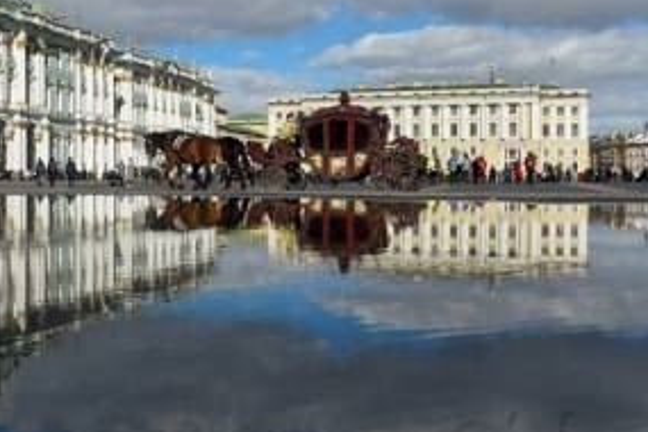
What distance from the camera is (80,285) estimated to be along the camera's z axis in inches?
304

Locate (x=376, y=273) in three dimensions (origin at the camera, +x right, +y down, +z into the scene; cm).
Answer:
(48, 55, 895)

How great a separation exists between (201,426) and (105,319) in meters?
2.59

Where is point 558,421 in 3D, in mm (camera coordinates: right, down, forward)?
(956, 850, 4037)

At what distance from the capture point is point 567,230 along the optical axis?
14975 mm

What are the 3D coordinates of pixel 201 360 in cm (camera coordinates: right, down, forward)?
(-67, 78, 501)

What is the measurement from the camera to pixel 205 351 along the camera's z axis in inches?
207

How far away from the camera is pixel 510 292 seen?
26.3ft

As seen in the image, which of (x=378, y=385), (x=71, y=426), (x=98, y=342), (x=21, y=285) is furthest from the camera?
(x=21, y=285)

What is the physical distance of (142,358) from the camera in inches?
198

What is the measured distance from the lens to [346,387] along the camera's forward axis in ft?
14.7

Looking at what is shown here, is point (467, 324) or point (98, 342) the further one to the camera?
point (467, 324)

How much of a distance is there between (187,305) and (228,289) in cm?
88

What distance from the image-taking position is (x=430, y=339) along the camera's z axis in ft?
19.0

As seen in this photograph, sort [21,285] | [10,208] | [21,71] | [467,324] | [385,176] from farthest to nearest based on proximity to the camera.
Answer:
[21,71], [385,176], [10,208], [21,285], [467,324]

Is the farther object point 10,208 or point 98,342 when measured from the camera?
point 10,208

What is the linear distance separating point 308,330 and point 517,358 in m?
1.34

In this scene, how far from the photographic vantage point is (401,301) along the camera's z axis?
23.9ft

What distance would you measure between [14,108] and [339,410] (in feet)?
239

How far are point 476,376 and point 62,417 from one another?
211 cm

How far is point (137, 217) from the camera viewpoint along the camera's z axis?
17.5 meters

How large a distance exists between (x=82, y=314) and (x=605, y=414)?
3.56 meters

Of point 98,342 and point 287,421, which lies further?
point 98,342
